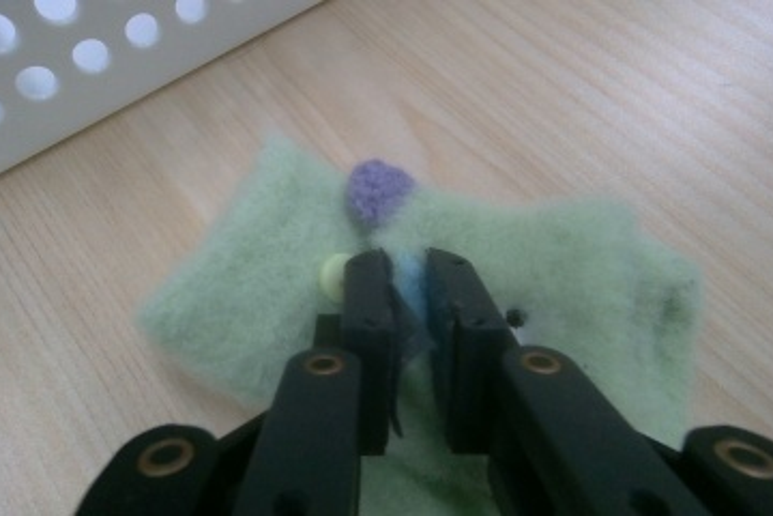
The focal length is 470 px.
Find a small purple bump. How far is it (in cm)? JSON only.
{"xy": [381, 190], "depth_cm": 10.5}
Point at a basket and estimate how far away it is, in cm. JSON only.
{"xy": [33, 97], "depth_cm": 11.9}
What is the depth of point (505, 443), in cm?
6.9
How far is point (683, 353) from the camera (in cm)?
9.7
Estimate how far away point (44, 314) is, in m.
0.118
